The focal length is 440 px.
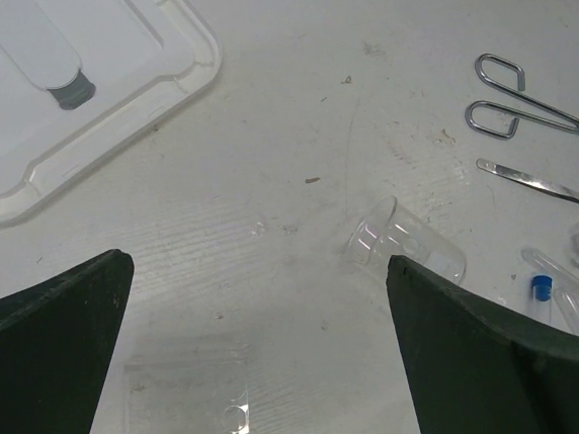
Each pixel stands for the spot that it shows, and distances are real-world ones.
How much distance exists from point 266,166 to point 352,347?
150 mm

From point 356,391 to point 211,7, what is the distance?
31.8cm

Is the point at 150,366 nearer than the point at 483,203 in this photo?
Yes

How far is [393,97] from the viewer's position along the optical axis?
1.218 ft

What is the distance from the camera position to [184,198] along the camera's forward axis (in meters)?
0.318

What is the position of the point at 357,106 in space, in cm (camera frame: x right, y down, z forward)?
(5.6, -9.1, 36.2)

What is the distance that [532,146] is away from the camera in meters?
0.393

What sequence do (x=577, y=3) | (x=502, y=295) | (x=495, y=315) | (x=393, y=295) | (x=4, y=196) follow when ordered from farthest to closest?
(x=577, y=3)
(x=502, y=295)
(x=4, y=196)
(x=393, y=295)
(x=495, y=315)

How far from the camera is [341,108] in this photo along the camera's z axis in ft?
1.176

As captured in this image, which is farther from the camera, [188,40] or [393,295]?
[188,40]

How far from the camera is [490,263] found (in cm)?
36.4

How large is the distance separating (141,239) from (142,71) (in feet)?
0.410

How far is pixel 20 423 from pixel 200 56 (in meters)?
0.300

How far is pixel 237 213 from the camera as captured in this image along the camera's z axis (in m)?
0.324

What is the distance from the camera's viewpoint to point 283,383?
31.0 centimetres

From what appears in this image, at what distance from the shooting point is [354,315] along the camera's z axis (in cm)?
33.1

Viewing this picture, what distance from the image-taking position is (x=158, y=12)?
0.330 metres

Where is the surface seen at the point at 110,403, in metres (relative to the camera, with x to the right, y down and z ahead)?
(-0.118, 0.123, 0.283)

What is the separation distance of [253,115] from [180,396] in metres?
0.211

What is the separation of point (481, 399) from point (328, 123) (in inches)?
11.48

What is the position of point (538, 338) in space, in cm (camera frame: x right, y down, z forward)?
(4.4, 2.1, 7.9)

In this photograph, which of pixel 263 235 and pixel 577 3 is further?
pixel 577 3

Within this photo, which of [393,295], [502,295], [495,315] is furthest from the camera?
[502,295]
